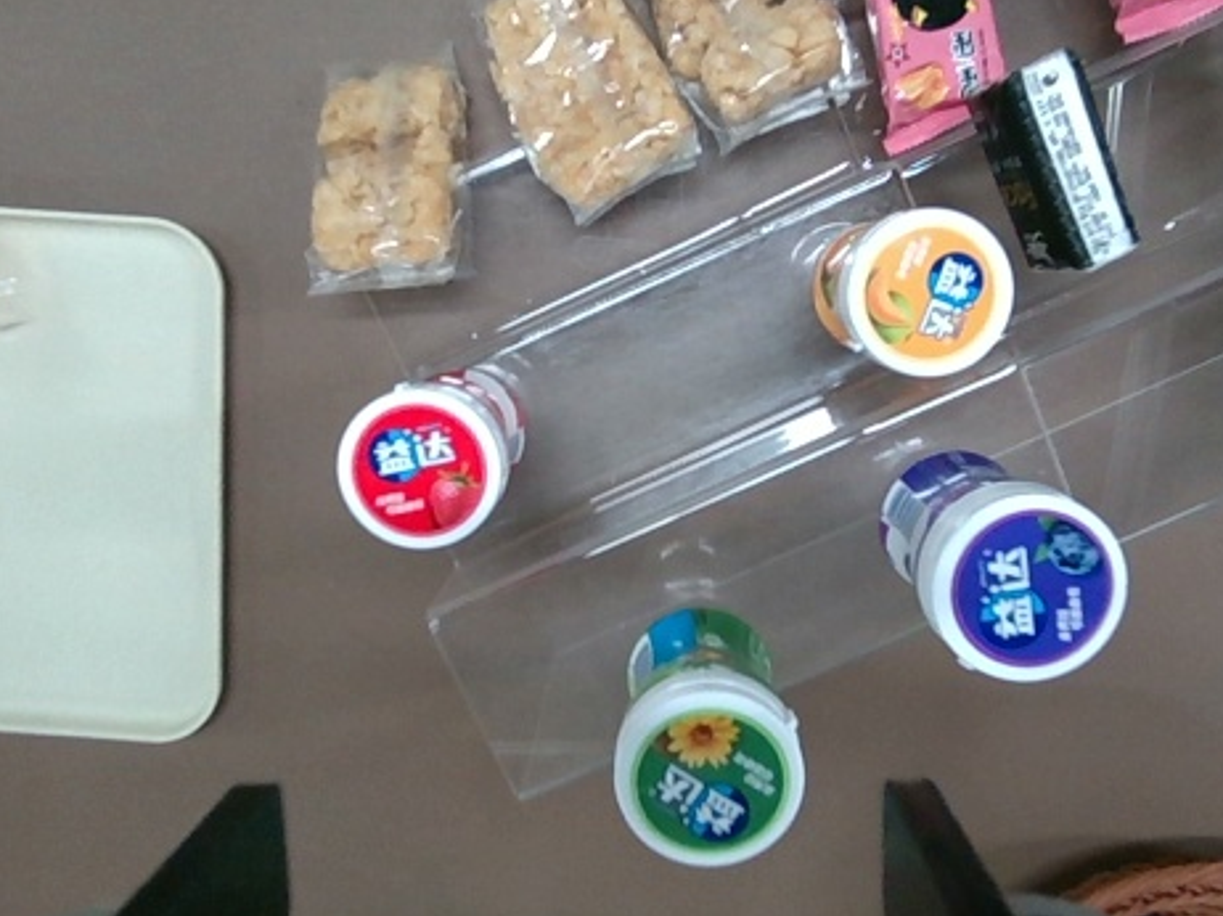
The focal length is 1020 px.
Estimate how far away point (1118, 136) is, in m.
0.485
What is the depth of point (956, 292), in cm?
33.0
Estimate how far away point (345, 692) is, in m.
0.530
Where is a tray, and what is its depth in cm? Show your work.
Location: (67, 612)
Opposite edges: (10, 210), (10, 729)
Apparent span = 729 − 210 = 519 px
Actual span ≈ 26.7 cm
Depth = focal length × actual span ÷ apparent span = 1020 × 26.7 ÷ 519 = 52.5 cm
